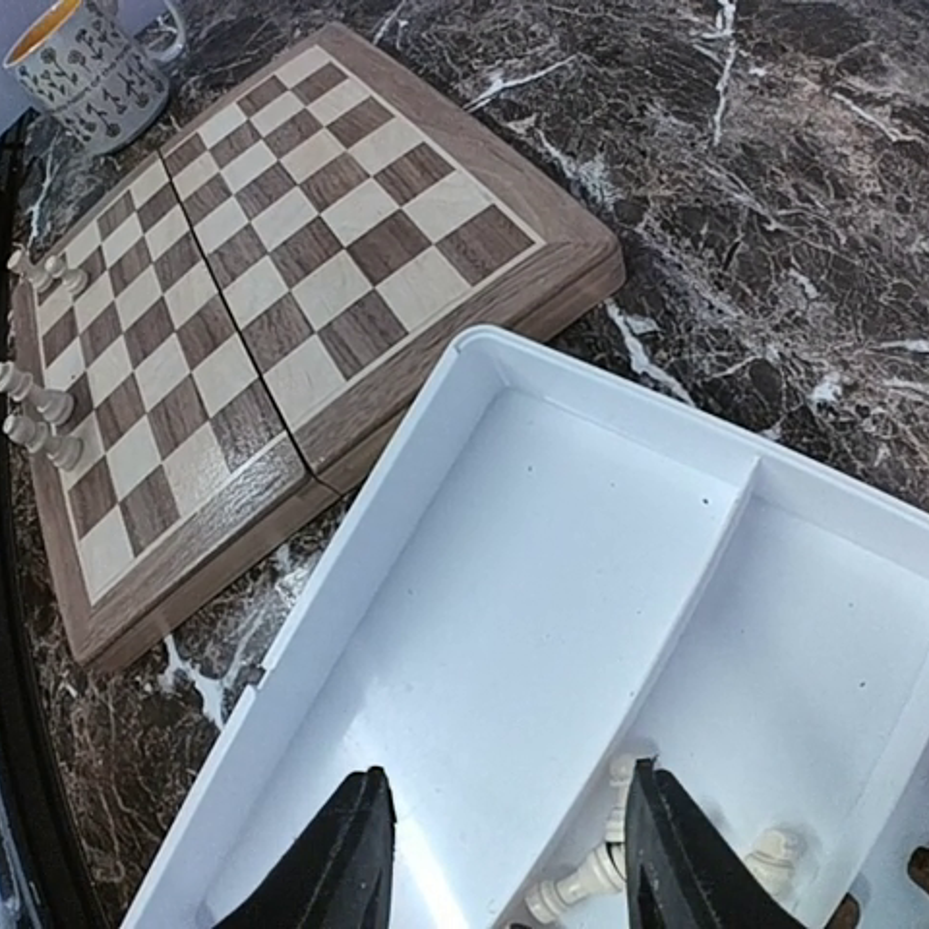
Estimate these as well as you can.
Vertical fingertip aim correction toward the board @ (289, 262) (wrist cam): Up.
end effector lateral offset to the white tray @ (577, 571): Right: 0.023 meters.
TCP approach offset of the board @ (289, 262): 0.226 meters.
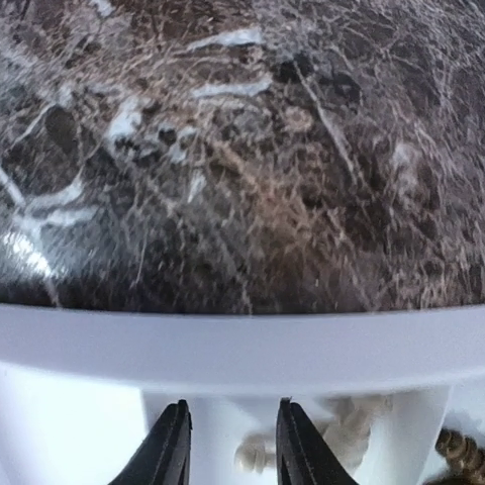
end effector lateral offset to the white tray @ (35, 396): Left: 0.080 meters.
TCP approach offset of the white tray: 0.015 meters.
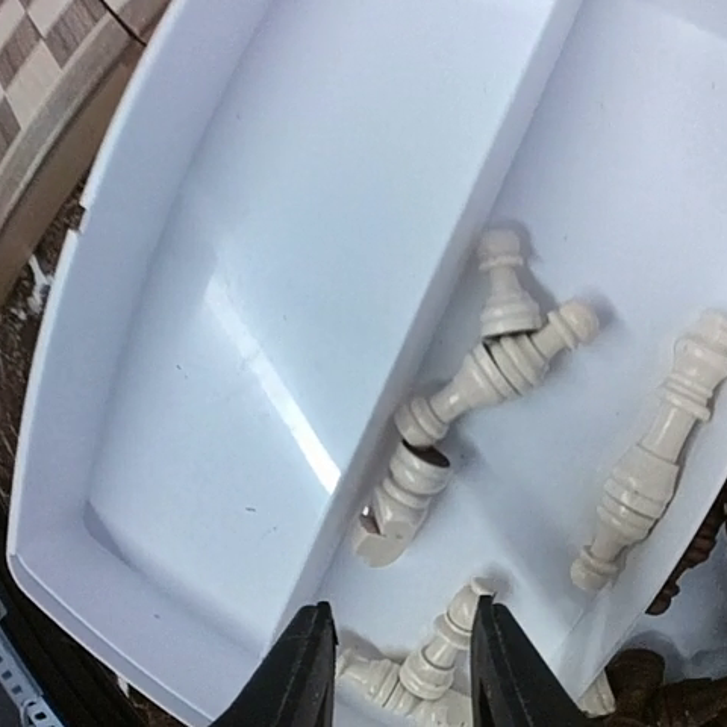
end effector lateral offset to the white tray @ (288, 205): Left: 0.035 meters.
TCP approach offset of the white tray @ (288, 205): 0.095 meters.
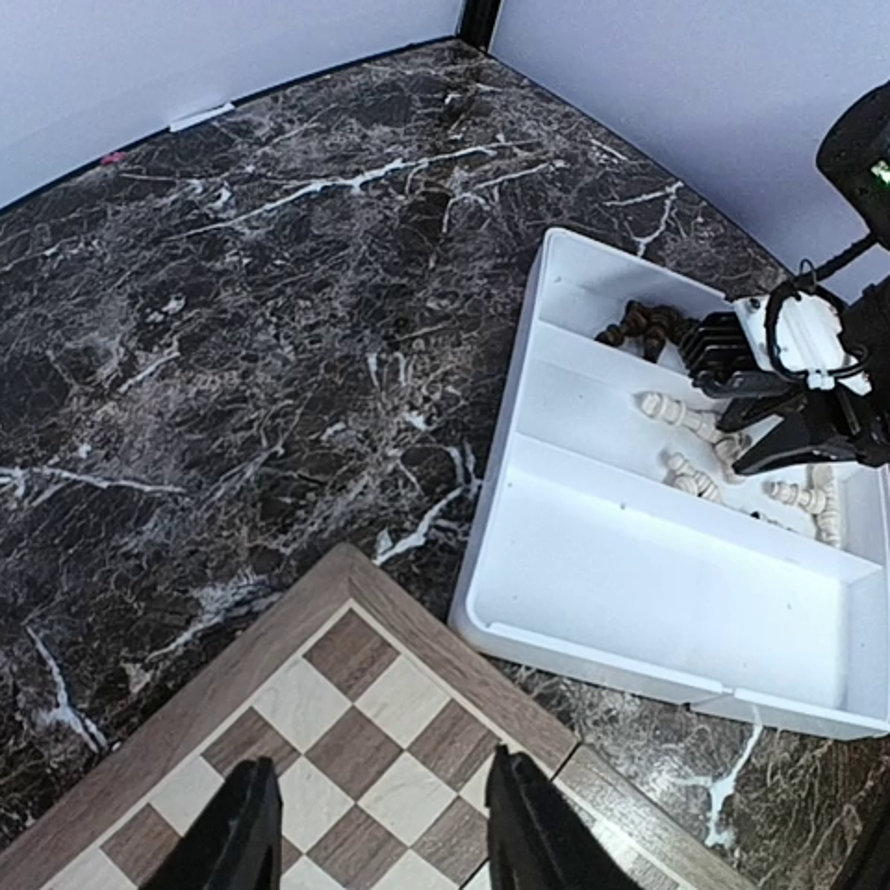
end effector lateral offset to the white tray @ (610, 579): Right: 0.123 meters.
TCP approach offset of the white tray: 0.197 meters.
